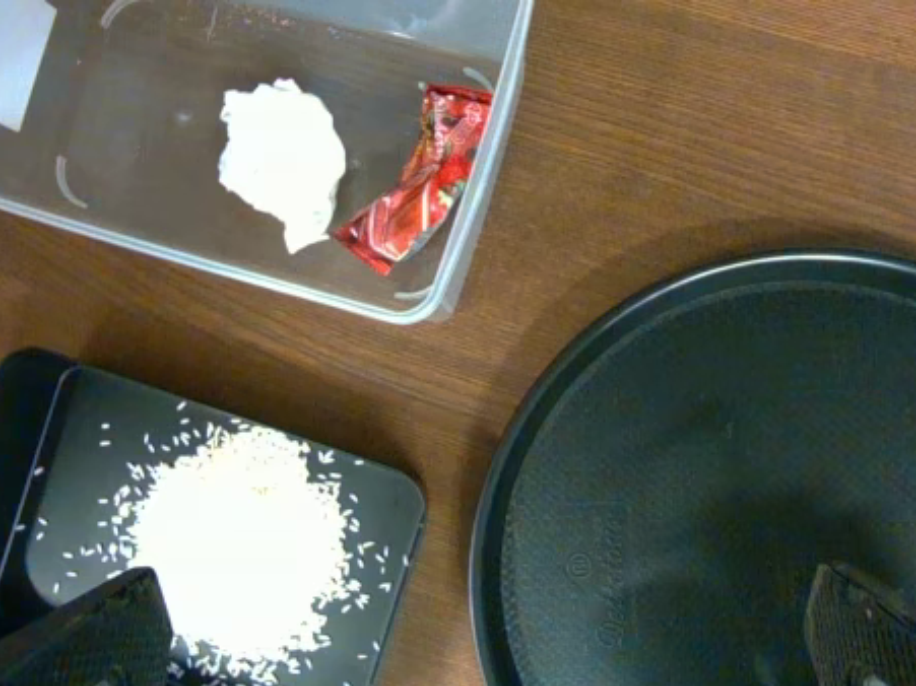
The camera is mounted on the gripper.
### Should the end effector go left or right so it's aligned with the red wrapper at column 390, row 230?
Left, as far as I can tell.

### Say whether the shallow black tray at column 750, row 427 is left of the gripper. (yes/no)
no

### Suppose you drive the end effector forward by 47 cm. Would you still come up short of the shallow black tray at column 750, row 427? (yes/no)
no

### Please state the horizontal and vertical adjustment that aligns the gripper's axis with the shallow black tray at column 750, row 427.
The gripper should go 145 mm right and 122 mm down.

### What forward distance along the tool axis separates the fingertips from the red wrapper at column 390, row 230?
301 mm along the approach axis.

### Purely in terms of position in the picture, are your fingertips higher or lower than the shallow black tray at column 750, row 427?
In the picture, the fingertips appear lower than the shallow black tray at column 750, row 427.

